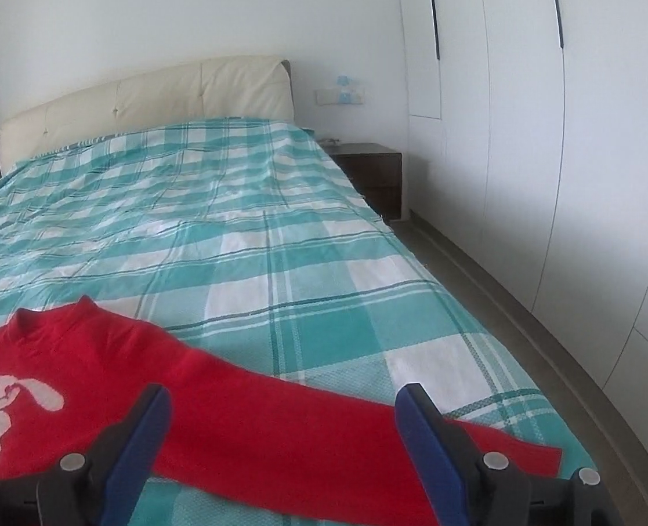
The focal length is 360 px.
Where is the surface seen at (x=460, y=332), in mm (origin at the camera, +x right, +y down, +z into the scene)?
(129, 62, 312)

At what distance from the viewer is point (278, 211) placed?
707 mm

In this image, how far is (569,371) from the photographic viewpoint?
2.817 feet

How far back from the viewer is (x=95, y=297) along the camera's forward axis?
0.43 metres

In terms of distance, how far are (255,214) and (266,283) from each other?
303 millimetres

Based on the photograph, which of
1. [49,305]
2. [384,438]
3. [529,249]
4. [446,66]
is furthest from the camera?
[446,66]

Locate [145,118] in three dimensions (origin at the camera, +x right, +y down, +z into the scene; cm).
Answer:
(-79.1, -68.3, 139.4)

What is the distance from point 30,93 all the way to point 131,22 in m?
0.70

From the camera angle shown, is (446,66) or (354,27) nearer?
(446,66)

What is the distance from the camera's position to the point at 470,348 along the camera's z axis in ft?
0.96

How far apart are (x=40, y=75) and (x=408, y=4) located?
201.0 cm

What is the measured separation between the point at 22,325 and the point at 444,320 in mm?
531

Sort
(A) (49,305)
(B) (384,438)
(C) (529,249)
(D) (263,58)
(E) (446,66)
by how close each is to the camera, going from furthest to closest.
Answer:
(D) (263,58), (E) (446,66), (C) (529,249), (A) (49,305), (B) (384,438)

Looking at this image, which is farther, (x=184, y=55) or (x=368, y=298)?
(x=184, y=55)

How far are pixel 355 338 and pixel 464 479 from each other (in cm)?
25.8

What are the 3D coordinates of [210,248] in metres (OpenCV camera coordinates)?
(-0.180, -0.025, 0.551)

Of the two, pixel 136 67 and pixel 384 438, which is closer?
pixel 384 438

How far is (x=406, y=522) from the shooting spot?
6.74 inches

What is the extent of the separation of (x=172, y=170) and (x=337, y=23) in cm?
118.0

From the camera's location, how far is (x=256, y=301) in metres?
0.40

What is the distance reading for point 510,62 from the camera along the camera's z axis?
93.7 centimetres

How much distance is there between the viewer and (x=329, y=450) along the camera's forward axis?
22.6cm

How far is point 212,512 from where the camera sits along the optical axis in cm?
18.2
